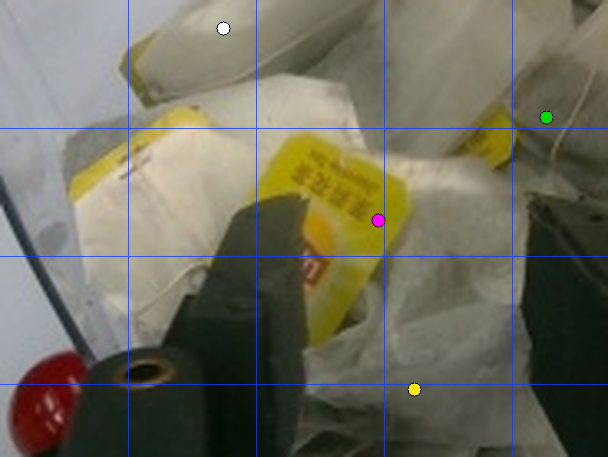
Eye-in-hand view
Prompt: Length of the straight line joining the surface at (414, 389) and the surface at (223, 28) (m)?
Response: 0.073m

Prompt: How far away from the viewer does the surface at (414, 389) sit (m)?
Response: 0.114m

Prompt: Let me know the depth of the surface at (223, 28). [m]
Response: 0.133m

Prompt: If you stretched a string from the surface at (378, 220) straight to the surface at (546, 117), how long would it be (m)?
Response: 0.037m

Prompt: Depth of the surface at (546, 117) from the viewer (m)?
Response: 0.126m

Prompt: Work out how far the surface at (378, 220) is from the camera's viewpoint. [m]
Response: 0.118m

